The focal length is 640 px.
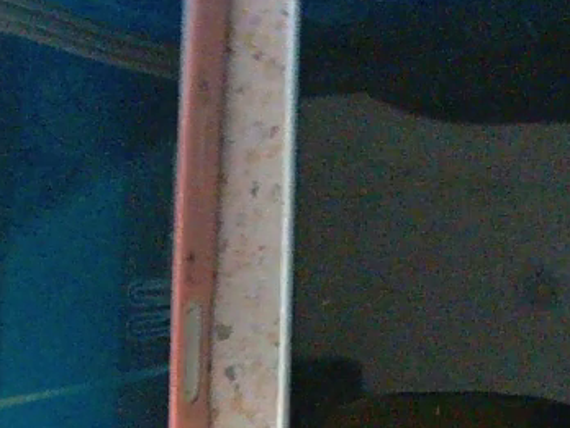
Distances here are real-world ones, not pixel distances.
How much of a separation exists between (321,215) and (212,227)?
0.029 m

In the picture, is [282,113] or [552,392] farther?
[282,113]

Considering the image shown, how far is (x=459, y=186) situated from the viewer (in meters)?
0.100

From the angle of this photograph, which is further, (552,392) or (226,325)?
(226,325)

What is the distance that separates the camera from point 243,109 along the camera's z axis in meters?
0.135

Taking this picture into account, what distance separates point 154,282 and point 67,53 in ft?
0.196

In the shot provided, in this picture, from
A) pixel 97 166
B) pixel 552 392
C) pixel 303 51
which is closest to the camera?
pixel 552 392

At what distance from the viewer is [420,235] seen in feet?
0.336

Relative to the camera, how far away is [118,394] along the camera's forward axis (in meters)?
0.133

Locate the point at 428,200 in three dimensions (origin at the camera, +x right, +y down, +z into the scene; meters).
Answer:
(0.023, -0.002, 0.103)

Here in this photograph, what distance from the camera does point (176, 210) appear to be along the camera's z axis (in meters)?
0.127

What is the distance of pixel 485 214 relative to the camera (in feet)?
0.319

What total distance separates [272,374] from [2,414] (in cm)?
7.7

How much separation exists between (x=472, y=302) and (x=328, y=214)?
29mm

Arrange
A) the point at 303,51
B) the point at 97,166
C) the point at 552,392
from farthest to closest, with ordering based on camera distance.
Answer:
the point at 97,166 > the point at 303,51 > the point at 552,392

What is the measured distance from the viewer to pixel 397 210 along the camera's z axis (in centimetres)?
10.5

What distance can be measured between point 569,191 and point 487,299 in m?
0.019

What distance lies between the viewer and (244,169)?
133mm

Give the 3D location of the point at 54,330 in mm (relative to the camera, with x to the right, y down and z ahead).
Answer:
(-54, 27, 146)

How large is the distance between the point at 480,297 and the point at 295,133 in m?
0.044

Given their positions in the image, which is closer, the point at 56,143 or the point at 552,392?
the point at 552,392

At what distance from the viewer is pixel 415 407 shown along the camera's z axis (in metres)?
0.100

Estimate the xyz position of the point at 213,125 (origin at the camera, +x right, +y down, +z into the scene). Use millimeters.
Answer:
(-14, -18, 132)
